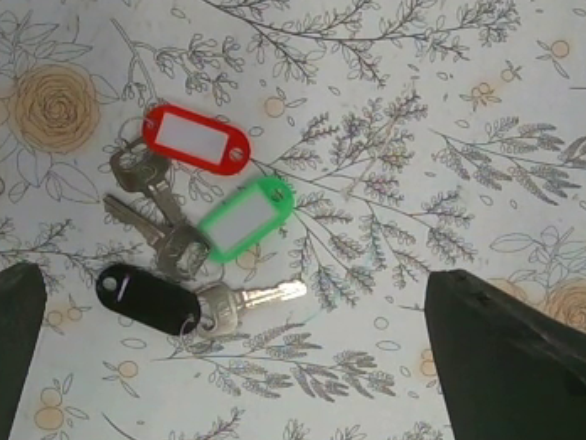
[request] Tell me whether the green tag near (261, 208) needs to go down or up in the image to reach the black tag near (137, 294).
[reply] down
[request] With fingers that open to 2 inches, is the green tag near (261, 208) narrow enough for the gripper to close around it? Answer yes or no.
[reply] Yes
[request] In terms of the image's left and right, which way does the green tag near (261, 208) go to reach the black tag near (137, 294)?
[reply] left
[request] Is the black tag near (137, 294) thinner than 0.33 inches in width? Answer yes or no.
[reply] No
